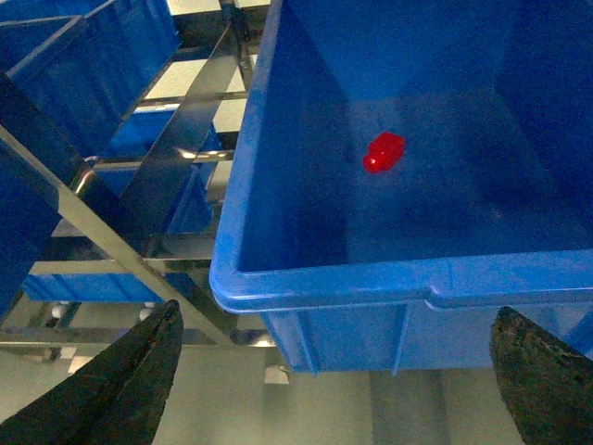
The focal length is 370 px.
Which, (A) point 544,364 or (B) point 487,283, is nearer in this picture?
(A) point 544,364

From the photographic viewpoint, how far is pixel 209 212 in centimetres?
106.1

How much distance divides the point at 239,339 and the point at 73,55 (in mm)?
596

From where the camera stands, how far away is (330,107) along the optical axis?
0.61m

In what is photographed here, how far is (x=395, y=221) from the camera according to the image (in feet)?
1.48

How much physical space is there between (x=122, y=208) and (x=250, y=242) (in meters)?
0.25

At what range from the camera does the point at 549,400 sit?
0.251 ft

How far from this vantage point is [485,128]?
535mm

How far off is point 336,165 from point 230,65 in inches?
20.34

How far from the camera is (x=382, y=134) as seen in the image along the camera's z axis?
511mm

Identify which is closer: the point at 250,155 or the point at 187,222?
the point at 250,155

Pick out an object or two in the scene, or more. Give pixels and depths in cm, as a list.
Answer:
- red block [382,151]: 49.3 cm

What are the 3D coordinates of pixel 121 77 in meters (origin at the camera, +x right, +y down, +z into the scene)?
(-0.340, -0.291, 0.703)

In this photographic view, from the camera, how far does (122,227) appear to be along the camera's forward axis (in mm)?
423

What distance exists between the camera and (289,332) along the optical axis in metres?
0.26

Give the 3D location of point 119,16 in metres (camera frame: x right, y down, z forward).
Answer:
(-0.342, -0.404, 0.696)

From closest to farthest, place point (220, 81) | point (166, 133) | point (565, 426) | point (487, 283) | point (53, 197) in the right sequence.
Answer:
point (565, 426), point (487, 283), point (53, 197), point (166, 133), point (220, 81)
